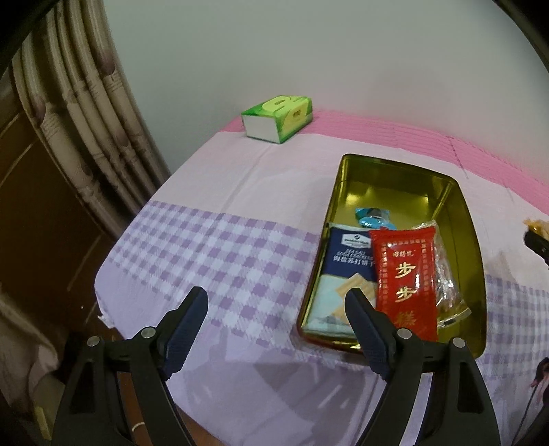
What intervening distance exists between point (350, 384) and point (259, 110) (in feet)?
1.48

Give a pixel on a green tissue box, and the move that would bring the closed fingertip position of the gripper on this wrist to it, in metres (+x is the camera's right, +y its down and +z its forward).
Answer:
(278, 118), offset (0.004, -0.244, 0.218)

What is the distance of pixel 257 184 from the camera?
1.036 feet

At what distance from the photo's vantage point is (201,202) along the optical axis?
1.024ft

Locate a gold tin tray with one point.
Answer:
(475, 247)

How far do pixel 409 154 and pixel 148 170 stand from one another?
1.02 m

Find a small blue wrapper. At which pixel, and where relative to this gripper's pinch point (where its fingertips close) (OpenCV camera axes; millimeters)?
(372, 218), offset (105, -50, 81)

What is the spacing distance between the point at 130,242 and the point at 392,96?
0.62 m

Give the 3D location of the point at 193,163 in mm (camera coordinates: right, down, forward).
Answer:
(-170, -142, 396)

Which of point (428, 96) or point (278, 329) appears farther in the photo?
point (428, 96)

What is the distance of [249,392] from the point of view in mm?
148

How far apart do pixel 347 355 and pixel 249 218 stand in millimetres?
198

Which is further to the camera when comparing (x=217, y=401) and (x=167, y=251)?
(x=167, y=251)

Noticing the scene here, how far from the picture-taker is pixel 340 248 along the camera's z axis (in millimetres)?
191

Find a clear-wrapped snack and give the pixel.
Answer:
(446, 274)

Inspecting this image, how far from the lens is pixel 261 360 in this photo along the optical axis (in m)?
0.17

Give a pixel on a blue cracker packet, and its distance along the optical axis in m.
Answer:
(346, 267), 0.177 m

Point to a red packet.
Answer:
(406, 278)

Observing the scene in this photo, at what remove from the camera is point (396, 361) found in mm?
56

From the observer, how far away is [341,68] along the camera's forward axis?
36.6 cm

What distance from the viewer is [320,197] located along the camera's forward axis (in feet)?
0.92

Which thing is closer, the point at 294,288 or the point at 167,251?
the point at 294,288

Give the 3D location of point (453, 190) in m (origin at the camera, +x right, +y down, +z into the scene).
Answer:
(0.244, -0.057, 0.209)
